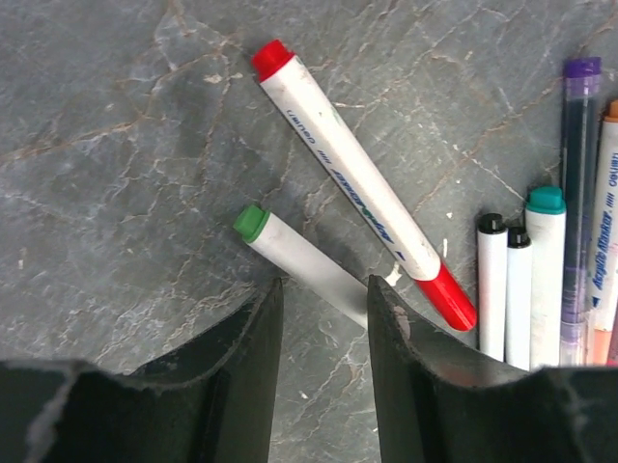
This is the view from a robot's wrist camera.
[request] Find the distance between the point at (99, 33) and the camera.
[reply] Maybe 11.6 centimeters.
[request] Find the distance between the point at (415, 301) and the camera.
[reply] Maybe 16.2 centimeters.
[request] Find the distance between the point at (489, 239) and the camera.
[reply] Maybe 14.6 centimeters.
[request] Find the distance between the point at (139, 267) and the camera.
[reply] Maybe 14.4 centimeters.
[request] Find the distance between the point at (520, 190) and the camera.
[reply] Maybe 14.9 centimeters.
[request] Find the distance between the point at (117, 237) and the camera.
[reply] Maybe 13.9 centimeters.
